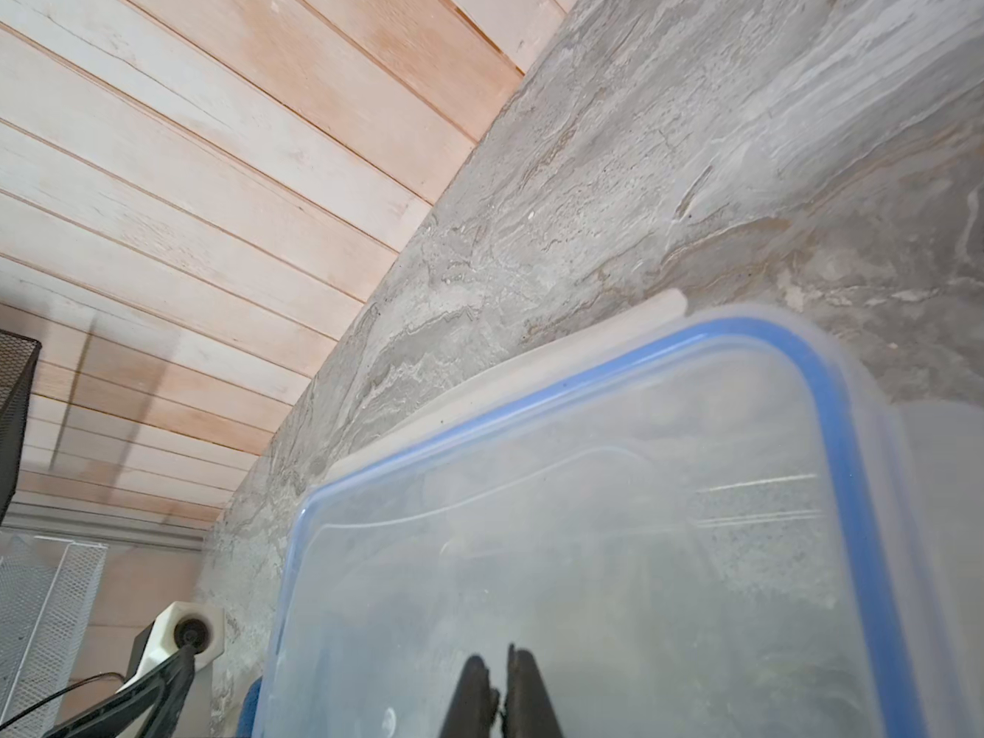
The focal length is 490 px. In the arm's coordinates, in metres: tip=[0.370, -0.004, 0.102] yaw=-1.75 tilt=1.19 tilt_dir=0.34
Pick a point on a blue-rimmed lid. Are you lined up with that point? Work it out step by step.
Blue-rimmed lid: pixel (711, 736)
Going straight down, the gripper lands at: (755, 682)
Error right in the picture ≈ -0.018 m
Error up in the picture ≈ -0.014 m
Picture right, in the arm's axes = (cos(yaw), sin(yaw)) = (cos(-1.75), sin(-1.75)) = (-0.178, -0.984)
Picture up, in the arm's axes = (-sin(yaw), cos(yaw)) = (0.984, -0.178)
Move = error right · picture right + error up · picture up = -0.018 · (-0.178, -0.984) + (-0.014) · (0.984, -0.178) = (-0.011, 0.020) m
New position = tip + move = (0.370, -0.004) + (-0.011, 0.020) = (0.359, 0.016) m
Distance to move = √((-0.011)² + 0.020²) = 0.023 m
Lined up (within 0.02 m)? 0.023 ≥ 0.02, so no
